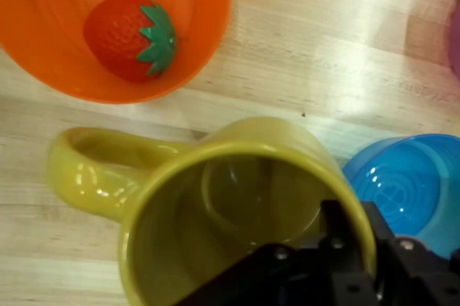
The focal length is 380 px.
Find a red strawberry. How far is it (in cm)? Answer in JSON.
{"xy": [118, 39], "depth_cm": 19.4}
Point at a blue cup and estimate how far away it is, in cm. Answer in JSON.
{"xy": [427, 199], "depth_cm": 30.5}
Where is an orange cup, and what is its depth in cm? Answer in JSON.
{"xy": [50, 71], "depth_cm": 19.6}
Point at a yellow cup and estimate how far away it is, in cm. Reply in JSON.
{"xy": [239, 228], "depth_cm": 22.1}
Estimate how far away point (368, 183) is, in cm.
29.0
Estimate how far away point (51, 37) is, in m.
0.211
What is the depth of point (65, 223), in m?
0.266
